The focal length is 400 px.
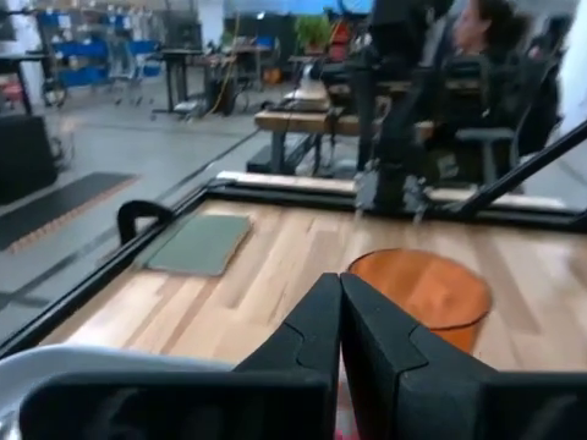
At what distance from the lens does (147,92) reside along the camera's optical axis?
603.9 centimetres

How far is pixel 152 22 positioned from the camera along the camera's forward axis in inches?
211.50

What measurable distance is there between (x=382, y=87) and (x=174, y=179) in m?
3.311

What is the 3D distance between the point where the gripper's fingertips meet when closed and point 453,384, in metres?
0.065

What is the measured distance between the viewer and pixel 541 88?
1.947m

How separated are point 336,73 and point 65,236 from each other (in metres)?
2.535

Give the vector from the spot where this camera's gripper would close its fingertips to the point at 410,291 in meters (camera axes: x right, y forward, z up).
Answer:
(0.067, 0.162, -0.030)

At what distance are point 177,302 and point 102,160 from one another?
3.986m

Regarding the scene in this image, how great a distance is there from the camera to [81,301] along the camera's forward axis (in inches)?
18.70

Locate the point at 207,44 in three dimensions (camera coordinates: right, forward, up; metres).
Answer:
(-1.176, 5.456, 2.401)

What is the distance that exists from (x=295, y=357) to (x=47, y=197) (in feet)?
11.819

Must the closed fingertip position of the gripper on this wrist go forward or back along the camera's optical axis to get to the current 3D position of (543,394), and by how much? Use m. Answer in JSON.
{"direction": "back", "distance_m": 0.074}

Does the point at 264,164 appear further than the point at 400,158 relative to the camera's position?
Yes

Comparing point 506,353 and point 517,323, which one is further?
point 517,323

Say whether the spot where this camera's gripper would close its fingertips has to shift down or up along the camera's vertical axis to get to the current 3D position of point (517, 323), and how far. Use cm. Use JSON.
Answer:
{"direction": "down", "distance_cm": 10.2}

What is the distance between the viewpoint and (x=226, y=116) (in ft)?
19.130

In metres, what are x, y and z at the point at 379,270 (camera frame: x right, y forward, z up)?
(0.060, 0.271, -0.035)

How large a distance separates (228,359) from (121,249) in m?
0.270

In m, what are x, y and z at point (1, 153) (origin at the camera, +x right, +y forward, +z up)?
(-2.080, 2.869, 0.475)

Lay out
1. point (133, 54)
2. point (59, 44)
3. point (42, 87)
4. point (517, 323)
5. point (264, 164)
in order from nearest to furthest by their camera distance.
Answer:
1. point (517, 323)
2. point (264, 164)
3. point (42, 87)
4. point (59, 44)
5. point (133, 54)

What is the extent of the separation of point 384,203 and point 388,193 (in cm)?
1.9

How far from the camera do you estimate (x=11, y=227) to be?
8.540 feet

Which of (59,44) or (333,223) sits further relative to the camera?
(59,44)

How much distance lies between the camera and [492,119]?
5.963 feet

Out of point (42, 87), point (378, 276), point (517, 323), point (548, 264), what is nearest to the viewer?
point (378, 276)

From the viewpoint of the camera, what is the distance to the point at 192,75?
5.720m

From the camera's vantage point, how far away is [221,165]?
3.896 metres
